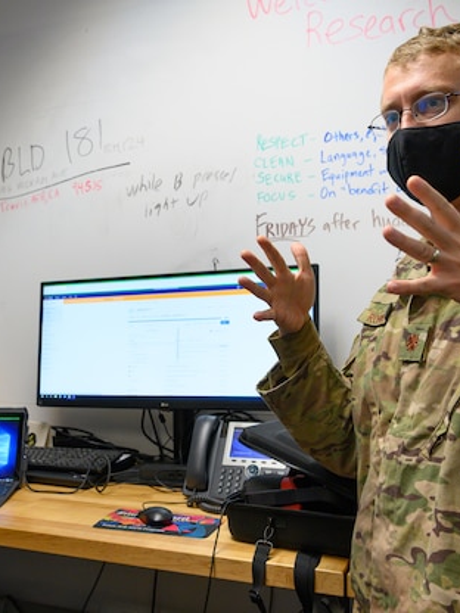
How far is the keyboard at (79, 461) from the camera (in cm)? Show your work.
Endpoints: (24, 459), (134, 463)
Actual size ≈ 32.8 cm
Apparent size = √((134 - 24)² + (463 - 459)²) = 110 px
Focal length ≈ 630 px
Distance = focal length × actual size / apparent size = 630 × 32.8 / 110 = 187.9 cm
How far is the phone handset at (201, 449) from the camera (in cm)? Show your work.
Endpoints: (210, 413), (192, 493)
Actual size ≈ 21.3 cm
Apparent size = √((210 - 192)² + (493 - 413)²) = 82 px
Distance = focal length × actual size / apparent size = 630 × 21.3 / 82 = 163.6 cm
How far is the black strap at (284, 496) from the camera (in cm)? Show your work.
Endpoints: (244, 500), (334, 494)
Actual size ≈ 18.4 cm
Apparent size = √((334 - 244)² + (500 - 494)²) = 90 px
Distance = focal length × actual size / apparent size = 630 × 18.4 / 90 = 128.8 cm
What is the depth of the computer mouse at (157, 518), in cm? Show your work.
Endpoints: (137, 516), (173, 516)
Actual size ≈ 8.2 cm
Apparent size = 173 - 137 = 36 px
Distance = focal length × actual size / apparent size = 630 × 8.2 / 36 = 143.5 cm
